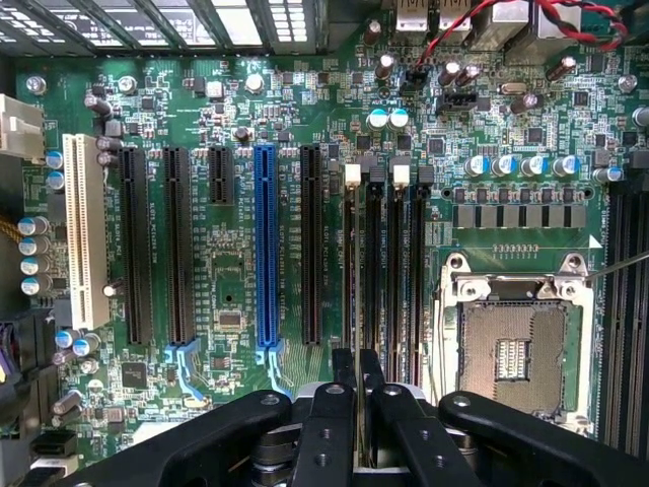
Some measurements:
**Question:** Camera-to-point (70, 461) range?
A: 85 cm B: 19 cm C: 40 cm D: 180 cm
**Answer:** B: 19 cm

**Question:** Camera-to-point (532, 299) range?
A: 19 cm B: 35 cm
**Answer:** A: 19 cm

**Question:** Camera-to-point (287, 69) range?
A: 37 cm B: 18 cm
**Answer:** B: 18 cm

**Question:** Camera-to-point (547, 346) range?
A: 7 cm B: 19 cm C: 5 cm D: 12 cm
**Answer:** B: 19 cm

